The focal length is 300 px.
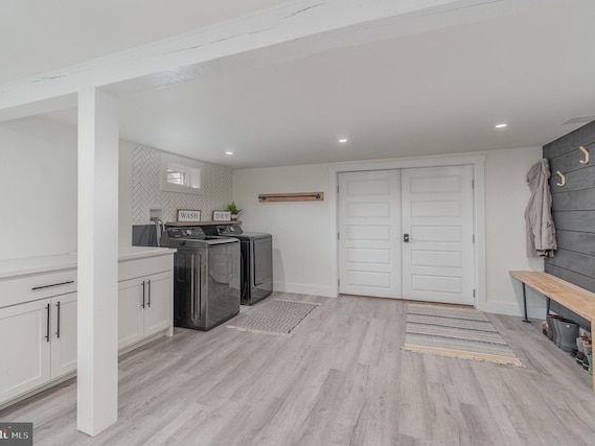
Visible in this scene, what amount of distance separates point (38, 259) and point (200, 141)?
6.03 ft

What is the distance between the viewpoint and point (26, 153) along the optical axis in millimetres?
2497

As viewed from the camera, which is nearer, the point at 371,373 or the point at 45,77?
the point at 45,77

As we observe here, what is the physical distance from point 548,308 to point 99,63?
464cm

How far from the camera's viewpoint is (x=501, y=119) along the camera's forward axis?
2685 millimetres

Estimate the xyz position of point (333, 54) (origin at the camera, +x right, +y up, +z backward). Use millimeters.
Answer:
(191, 907, -1609)

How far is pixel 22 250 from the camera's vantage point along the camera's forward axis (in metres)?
2.47

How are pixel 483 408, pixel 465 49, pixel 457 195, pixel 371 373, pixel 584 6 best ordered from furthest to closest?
1. pixel 457 195
2. pixel 371 373
3. pixel 483 408
4. pixel 465 49
5. pixel 584 6

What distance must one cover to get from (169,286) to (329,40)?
273 cm

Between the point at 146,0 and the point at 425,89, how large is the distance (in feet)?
5.55

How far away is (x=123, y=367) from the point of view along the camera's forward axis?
2434 millimetres

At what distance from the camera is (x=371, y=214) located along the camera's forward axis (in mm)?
4616

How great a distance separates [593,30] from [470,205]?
297cm

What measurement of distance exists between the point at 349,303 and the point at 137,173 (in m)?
3.28

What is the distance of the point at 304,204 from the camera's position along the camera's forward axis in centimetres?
490

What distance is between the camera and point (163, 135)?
3.08 meters

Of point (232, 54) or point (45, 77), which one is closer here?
point (232, 54)

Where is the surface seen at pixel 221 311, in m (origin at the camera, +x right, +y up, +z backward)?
(-0.89, -1.04, -3.48)

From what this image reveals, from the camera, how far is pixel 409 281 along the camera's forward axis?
4.43 m

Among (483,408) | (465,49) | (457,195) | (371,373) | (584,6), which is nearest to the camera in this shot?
(584,6)

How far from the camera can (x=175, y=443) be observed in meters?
1.60

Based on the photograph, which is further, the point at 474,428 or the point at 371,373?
the point at 371,373

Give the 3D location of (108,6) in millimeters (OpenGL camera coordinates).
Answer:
(-779, 891, -1222)
